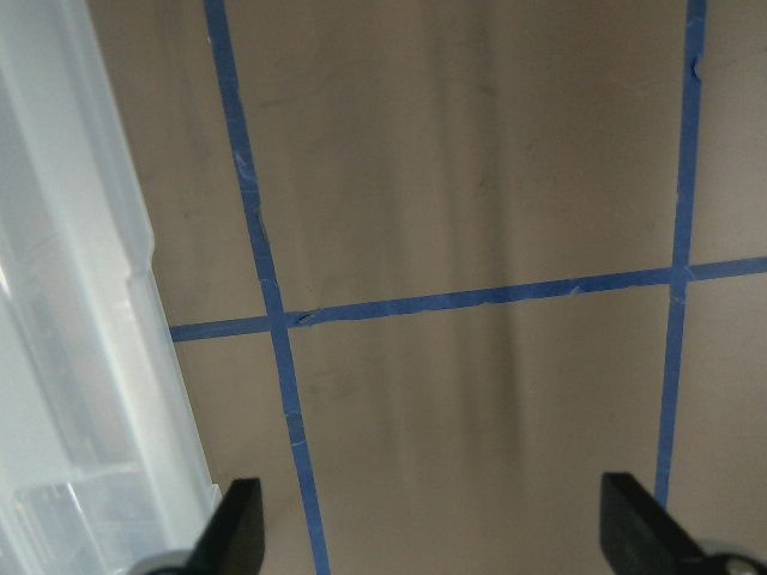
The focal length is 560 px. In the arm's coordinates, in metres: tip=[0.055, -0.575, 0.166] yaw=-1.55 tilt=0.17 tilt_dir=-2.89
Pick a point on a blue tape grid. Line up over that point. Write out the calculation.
Blue tape grid: pixel (257, 246)
Going straight down, the gripper lands at: (394, 305)
Error right in the image ≈ -0.075 m
Error up in the image ≈ 0.038 m
Image right, in the arm's axes = (cos(yaw), sin(yaw)) = (cos(-1.55), sin(-1.55)) = (0.021, -1.000)
Image up, in the arm's axes = (-sin(yaw), cos(yaw)) = (1.000, 0.021)
Move = error right × image right + error up × image up = -0.075 × (0.021, -1.000) + 0.038 × (1.000, 0.021) = (0.036, 0.076) m
New position = tip + move = (0.055, -0.575) + (0.036, 0.076) = (0.091, -0.499) m
Length of the move = √(0.036² + 0.076²) = 0.084 m
Already lined up (within 0.02 m)? 0.084 ≥ 0.02, so no
